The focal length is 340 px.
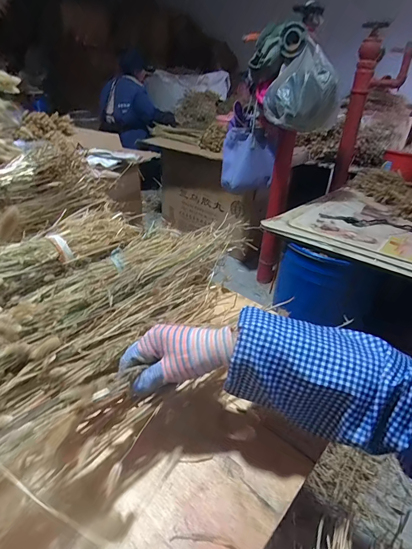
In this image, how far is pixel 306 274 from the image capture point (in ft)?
3.703

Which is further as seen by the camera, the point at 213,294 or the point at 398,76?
the point at 398,76

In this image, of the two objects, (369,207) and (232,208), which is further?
(232,208)

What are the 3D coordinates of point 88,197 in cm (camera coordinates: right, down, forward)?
(-29.2, -19.1, 85.4)

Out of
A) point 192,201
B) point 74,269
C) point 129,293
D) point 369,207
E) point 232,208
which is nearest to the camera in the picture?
point 129,293

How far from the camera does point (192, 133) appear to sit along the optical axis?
86.34 inches

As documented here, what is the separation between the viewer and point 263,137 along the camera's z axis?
157.3 centimetres

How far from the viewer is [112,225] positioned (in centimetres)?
76.0

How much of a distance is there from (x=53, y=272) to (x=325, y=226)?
3.112ft

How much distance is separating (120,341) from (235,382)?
0.714ft

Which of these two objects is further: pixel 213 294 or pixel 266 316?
pixel 213 294

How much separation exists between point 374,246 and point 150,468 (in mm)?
994

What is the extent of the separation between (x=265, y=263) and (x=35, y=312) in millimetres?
1403

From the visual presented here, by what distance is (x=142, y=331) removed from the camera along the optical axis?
1.805 feet

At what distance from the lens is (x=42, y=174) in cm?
74.8

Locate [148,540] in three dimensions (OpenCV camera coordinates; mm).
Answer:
(-57, 263, 340)

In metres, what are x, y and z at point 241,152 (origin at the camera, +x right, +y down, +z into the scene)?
(0.158, -0.553, 1.556)

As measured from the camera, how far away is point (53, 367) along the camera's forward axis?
0.454 meters

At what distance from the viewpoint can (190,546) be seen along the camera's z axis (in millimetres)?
338

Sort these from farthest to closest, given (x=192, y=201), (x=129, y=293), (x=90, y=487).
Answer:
1. (x=192, y=201)
2. (x=129, y=293)
3. (x=90, y=487)

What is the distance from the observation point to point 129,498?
37.0cm

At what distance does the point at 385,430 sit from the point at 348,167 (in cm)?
214.5

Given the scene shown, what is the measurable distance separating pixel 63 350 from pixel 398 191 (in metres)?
1.584
